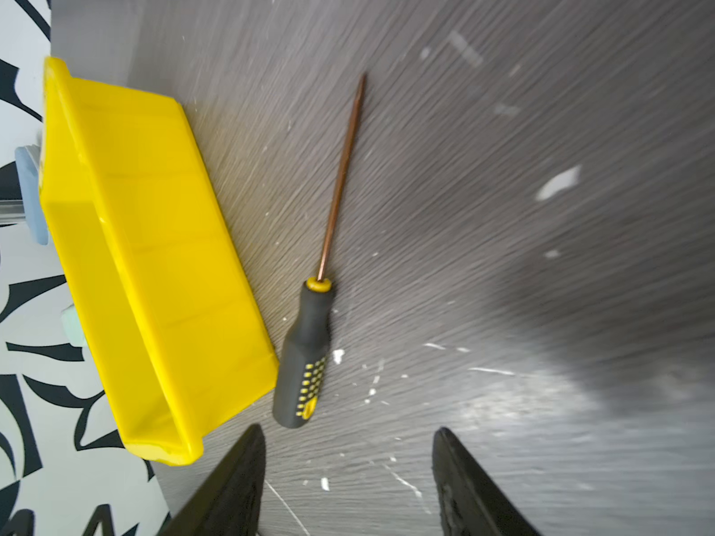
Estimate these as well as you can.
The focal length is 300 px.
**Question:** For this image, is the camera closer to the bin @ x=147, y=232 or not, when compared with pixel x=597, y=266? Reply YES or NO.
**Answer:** NO

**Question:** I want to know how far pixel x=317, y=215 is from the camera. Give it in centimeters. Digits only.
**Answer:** 16.9

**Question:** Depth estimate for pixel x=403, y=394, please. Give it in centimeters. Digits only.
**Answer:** 16.1

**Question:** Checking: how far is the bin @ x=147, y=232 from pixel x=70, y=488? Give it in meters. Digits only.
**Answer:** 0.647

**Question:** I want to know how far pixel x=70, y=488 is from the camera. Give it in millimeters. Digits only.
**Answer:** 530

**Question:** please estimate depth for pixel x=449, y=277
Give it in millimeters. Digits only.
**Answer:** 130

